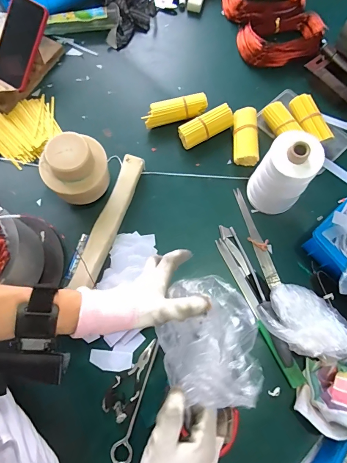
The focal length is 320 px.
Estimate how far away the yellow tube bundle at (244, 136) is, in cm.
63.6
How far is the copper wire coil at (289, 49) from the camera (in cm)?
71.8
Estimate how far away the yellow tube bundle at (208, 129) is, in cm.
64.6
